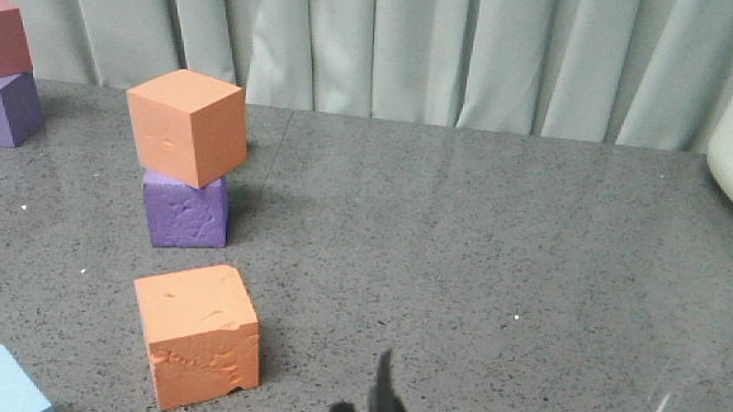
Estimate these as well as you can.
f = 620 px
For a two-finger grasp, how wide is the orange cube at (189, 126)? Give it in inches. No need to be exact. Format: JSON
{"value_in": 3}
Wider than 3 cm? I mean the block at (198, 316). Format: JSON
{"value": true}
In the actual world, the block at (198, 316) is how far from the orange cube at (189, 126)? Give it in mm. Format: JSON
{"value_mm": 152}
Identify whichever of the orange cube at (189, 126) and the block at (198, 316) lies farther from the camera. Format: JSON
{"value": "orange cube"}
